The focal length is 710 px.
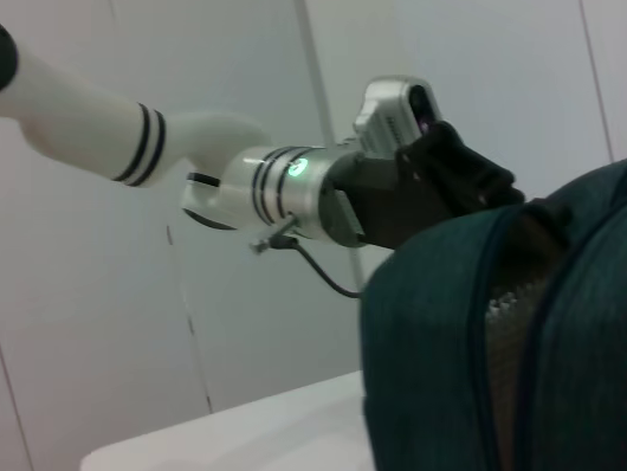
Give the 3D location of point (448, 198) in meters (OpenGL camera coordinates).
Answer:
(0.068, 0.019, -0.357)

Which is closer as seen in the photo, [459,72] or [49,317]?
[459,72]

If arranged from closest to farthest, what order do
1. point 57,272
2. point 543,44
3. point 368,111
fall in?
point 368,111 < point 543,44 < point 57,272

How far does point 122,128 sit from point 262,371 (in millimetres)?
968

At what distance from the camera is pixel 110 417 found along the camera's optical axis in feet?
4.51

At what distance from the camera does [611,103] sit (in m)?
0.68

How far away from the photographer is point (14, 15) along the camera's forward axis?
1310 millimetres

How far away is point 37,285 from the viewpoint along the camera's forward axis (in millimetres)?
1341

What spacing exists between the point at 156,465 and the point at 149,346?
785mm

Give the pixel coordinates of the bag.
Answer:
(602, 352)

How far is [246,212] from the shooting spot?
495 millimetres

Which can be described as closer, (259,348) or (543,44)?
(543,44)

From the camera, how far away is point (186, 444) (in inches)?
25.48

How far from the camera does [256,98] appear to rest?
1.35m

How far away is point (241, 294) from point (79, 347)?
31.7cm

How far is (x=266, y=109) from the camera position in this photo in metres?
1.35

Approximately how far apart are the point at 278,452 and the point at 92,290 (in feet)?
2.81

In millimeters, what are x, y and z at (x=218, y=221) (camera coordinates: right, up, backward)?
(-71, 10, -536)
